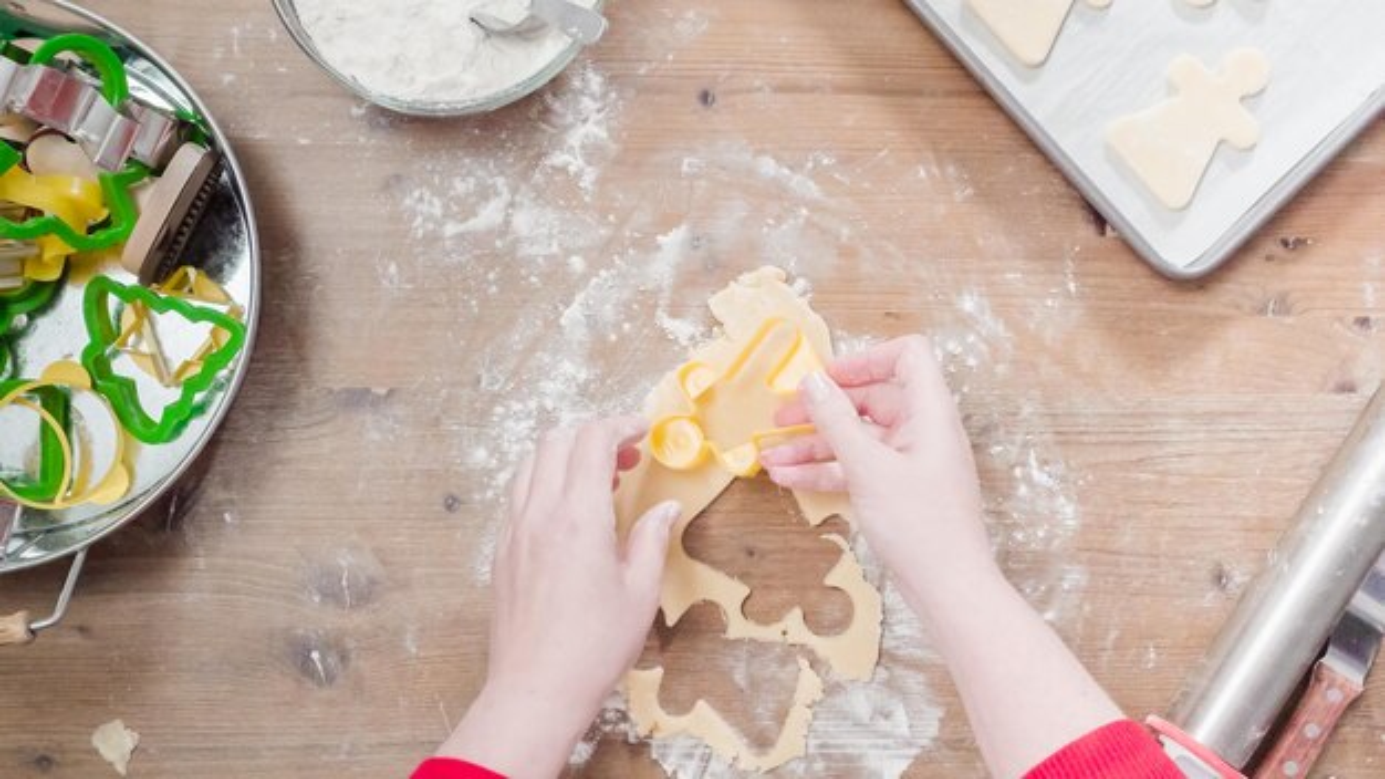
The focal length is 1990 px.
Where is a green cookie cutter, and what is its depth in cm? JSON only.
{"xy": [127, 386], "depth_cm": 111.8}
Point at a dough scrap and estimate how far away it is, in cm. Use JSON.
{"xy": [704, 490], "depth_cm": 112.7}
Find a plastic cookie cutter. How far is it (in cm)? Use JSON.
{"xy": [735, 403], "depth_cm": 112.6}
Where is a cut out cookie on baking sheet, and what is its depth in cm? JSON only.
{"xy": [1191, 125], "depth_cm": 112.2}
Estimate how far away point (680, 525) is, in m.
1.126
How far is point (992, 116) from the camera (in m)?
1.141
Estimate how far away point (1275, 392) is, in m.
1.125
